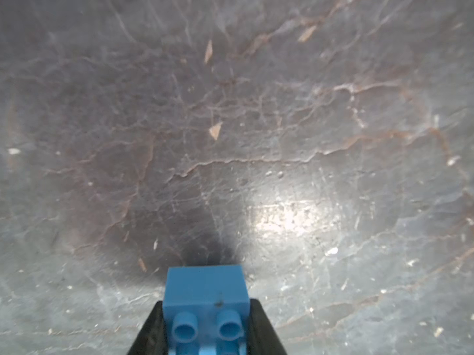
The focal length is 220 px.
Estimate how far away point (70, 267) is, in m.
0.10
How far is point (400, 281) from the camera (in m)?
0.11
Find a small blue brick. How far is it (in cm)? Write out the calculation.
Pixel: (207, 299)
Opposite edges: (165, 319), (248, 315)
Apparent size = √((248 − 165)² + (319 − 315)²) = 83 px
Real size ≈ 3.2 cm
Depth = focal length × real size / apparent size = 220 × 3.2 / 83 = 8.5 cm
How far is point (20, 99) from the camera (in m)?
0.08
